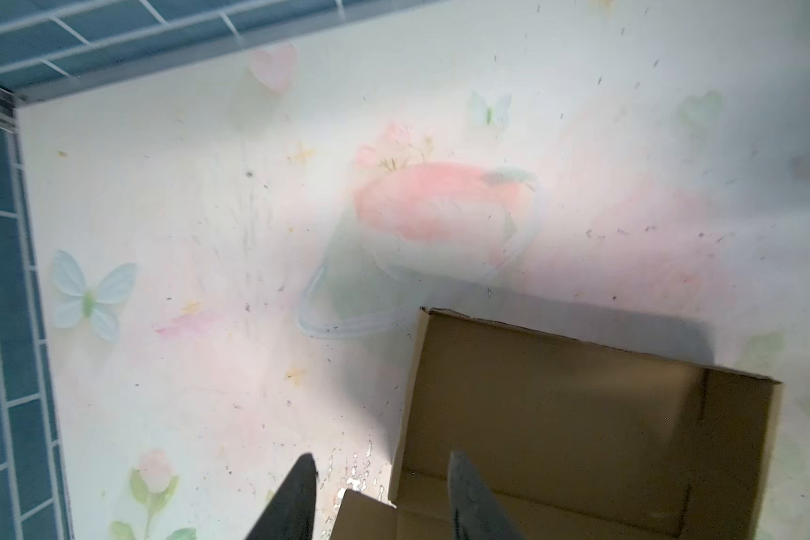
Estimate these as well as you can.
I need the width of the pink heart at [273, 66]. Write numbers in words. two inches
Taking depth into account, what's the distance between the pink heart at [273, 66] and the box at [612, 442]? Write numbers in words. twenty inches
